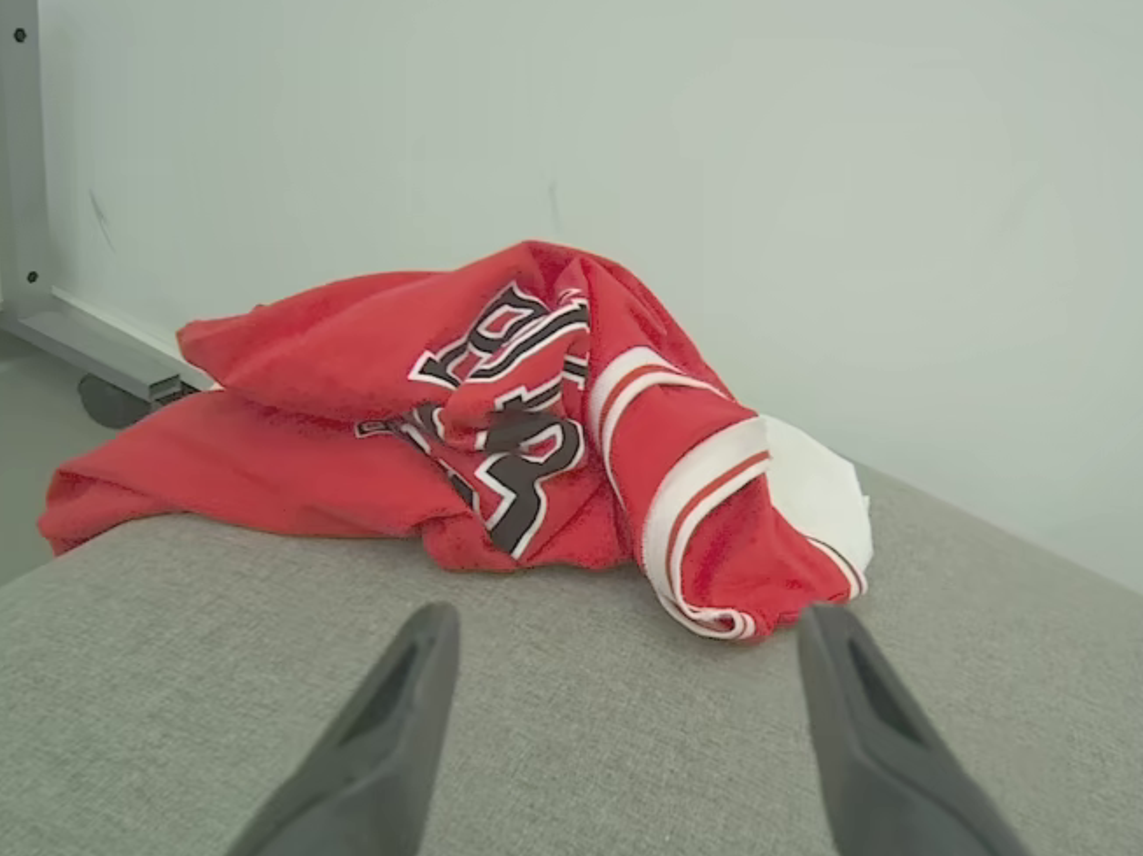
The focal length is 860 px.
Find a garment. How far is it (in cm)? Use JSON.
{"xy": [483, 410], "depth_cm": 26.3}
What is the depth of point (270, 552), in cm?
29.0
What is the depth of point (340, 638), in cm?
26.1
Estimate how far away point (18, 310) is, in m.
0.83
